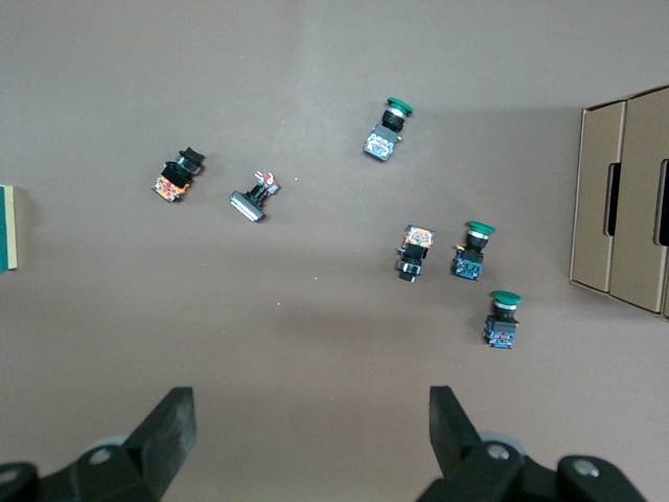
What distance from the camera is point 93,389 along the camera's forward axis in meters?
0.624

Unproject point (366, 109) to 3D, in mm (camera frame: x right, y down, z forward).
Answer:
(40, -198, 558)

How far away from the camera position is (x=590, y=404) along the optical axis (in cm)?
62.1

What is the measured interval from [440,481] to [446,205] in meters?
0.521

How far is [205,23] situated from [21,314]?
1.662 feet

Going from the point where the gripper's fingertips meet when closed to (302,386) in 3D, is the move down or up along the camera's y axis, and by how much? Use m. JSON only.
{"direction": "down", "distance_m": 0.146}

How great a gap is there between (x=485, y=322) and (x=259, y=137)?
425mm

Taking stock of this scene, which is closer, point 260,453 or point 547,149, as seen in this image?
point 547,149

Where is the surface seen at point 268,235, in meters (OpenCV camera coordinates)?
(-0.100, -0.024, 0.586)

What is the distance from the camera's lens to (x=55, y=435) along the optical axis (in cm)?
63.7

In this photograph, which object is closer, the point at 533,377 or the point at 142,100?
the point at 142,100

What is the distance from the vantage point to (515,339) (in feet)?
1.990

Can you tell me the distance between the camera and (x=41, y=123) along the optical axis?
1.847ft

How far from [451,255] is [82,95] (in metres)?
0.567

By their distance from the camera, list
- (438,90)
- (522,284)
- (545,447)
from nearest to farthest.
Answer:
1. (438,90)
2. (522,284)
3. (545,447)

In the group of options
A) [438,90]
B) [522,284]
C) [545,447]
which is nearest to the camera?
[438,90]

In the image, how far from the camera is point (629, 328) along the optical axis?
0.603 meters

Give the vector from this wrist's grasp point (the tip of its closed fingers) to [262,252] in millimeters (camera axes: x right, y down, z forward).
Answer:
(-97, -60, 426)

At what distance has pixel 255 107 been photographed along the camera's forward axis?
0.559m

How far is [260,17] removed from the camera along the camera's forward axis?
541 millimetres

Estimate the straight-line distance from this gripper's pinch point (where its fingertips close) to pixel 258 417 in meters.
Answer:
0.519

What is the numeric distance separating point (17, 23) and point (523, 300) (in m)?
0.805

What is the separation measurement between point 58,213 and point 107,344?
0.206 metres

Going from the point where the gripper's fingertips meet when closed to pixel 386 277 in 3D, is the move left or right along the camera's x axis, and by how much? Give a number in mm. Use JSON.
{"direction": "right", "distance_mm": 82}

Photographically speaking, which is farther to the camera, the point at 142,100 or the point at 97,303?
the point at 97,303

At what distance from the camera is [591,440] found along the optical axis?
63.0 centimetres

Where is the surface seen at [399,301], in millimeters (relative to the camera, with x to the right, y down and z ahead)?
(92, 73, 599)
